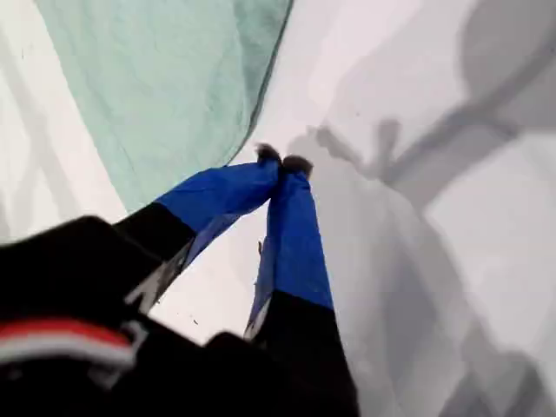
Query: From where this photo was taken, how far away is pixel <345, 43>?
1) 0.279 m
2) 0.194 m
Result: 2
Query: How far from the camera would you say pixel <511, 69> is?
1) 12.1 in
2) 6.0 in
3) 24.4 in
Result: 2
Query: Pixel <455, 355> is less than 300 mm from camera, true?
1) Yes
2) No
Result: 1
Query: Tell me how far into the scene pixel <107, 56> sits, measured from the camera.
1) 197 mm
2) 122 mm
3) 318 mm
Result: 3
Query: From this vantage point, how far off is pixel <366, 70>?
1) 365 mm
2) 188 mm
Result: 2
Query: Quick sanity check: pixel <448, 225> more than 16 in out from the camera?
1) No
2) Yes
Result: 1
